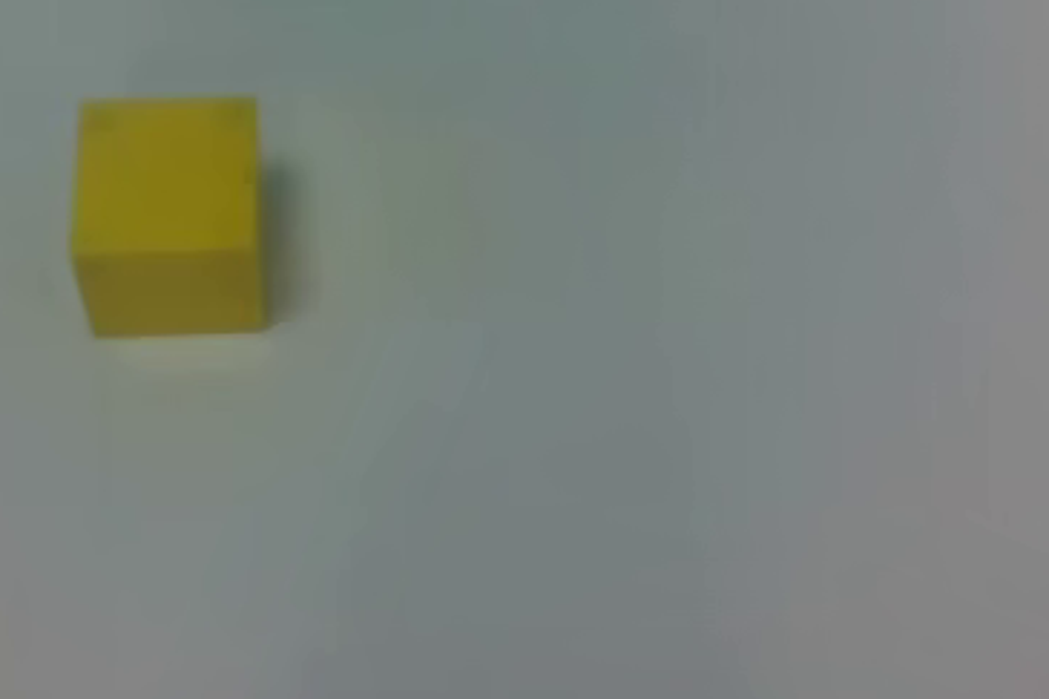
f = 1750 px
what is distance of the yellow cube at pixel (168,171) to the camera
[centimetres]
36.9 cm or so.
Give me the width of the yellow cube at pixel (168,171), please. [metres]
Close to 0.038 m.
